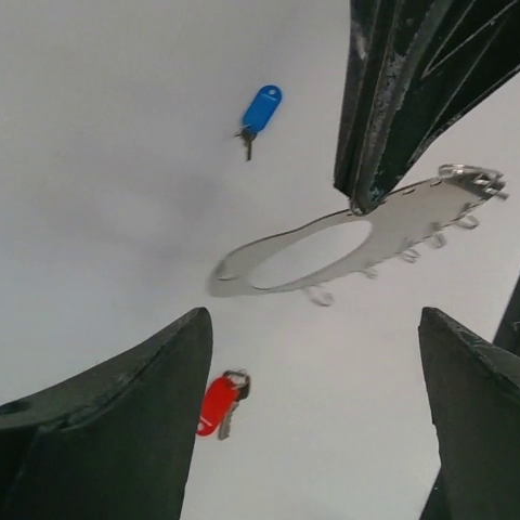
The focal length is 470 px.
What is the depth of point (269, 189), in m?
0.40
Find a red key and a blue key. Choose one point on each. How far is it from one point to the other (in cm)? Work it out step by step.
Red key: pixel (220, 398), depth ~ 36.1 cm
Blue key: pixel (268, 98), depth ~ 41.0 cm
Gap in the image plane ~ 25.2 cm
Depth gap = 41.0 - 36.1 = 4.9 cm
Total distance = sqrt(gap in the image plane**2 + depth gap**2) = sqrt(25.2**2 + 4.9**2) = 25.7 cm
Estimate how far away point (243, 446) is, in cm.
35.6
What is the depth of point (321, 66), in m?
0.42
